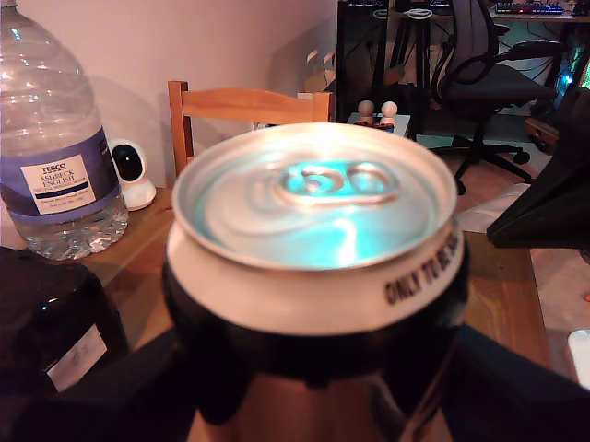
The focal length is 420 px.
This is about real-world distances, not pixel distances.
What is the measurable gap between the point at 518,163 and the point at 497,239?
2.50m

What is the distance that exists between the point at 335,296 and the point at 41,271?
44.1 centimetres

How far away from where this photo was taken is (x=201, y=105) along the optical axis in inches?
32.29

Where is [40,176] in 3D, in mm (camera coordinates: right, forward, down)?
(-332, 532, -63)

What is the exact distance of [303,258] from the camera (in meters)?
0.07

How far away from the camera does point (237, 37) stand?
1.18m

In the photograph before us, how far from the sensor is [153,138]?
36.07 inches

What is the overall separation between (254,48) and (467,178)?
1497 mm

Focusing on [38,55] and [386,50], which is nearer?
[38,55]

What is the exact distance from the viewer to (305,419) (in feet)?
0.24

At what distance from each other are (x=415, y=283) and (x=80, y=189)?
0.59 metres

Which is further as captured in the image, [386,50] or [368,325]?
[386,50]

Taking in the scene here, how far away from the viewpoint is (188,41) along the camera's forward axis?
0.97 metres

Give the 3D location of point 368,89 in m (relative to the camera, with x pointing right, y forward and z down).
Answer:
(0.437, 2.724, -0.890)

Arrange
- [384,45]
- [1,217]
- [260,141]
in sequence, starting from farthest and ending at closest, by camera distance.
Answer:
[384,45] > [1,217] > [260,141]

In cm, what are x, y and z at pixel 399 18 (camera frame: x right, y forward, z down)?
(61.7, 262.9, -130.1)

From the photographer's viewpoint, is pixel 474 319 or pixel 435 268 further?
pixel 474 319

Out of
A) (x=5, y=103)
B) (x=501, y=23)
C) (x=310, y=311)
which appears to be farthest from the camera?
(x=501, y=23)

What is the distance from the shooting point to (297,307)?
0.210 feet

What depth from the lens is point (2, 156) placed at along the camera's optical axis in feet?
1.69

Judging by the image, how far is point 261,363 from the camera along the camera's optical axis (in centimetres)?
6.7

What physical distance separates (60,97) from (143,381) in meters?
0.55

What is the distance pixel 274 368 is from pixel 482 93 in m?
2.26
